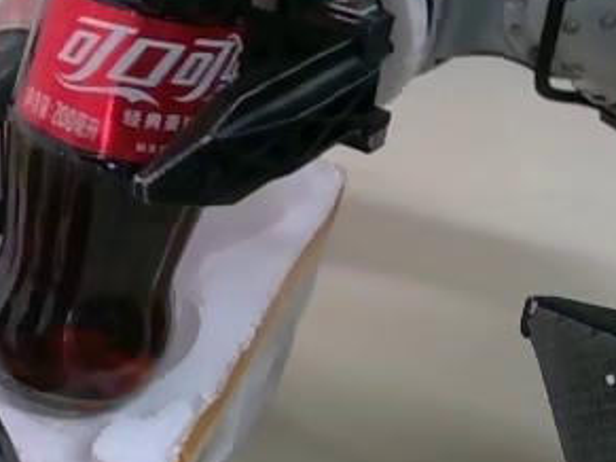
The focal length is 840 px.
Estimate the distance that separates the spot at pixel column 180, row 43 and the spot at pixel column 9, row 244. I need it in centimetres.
About 7.5 cm.

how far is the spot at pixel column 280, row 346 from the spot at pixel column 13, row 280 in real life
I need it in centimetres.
14.2 cm or so.

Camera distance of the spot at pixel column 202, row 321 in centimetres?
The spot at pixel column 202, row 321 sits about 26.0 cm away.

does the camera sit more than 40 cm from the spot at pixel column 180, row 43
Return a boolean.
False

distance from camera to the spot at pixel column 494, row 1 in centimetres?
About 30.2 cm from the camera.

